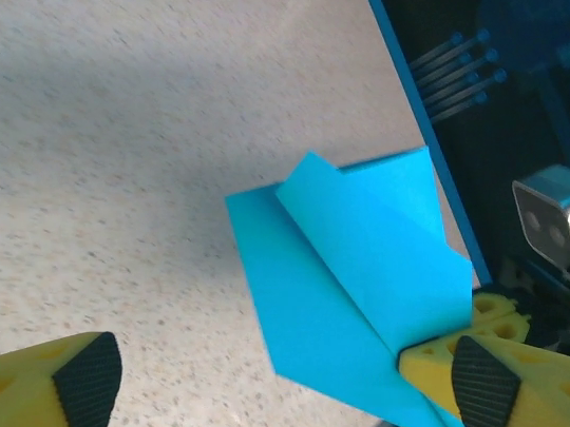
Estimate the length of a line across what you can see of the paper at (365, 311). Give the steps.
Actual span: about 10.3 cm
Opposite edges: (266, 340), (470, 282)
Apparent span = sqrt((470 - 266)^2 + (340 - 282)^2) = 212 px
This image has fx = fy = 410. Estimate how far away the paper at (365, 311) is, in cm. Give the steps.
Depth = focal length * actual span / apparent span = 410 * 10.3 / 212 = 19.9 cm
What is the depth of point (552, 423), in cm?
6.0
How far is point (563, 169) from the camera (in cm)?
19.8
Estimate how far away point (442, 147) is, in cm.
76.3
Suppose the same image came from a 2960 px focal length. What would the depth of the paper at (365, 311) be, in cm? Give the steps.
Depth = focal length * actual span / apparent span = 2960 * 10.3 / 212 = 143.8 cm
